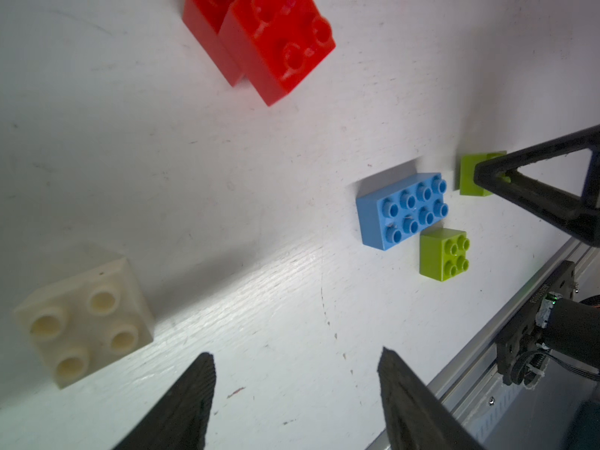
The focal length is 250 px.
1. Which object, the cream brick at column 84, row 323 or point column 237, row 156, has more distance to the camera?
point column 237, row 156
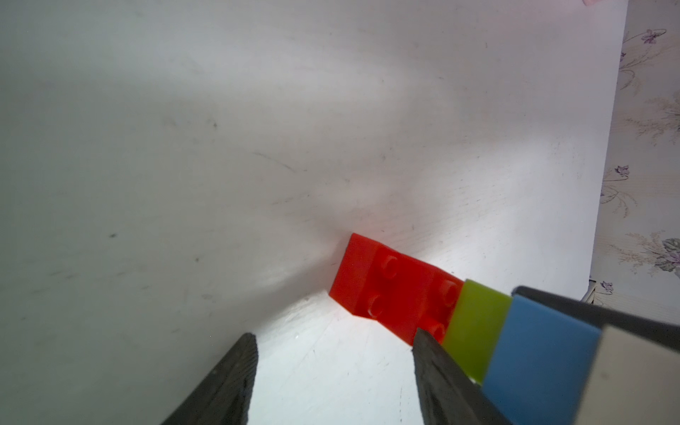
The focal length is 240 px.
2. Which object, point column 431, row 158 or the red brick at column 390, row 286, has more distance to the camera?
point column 431, row 158
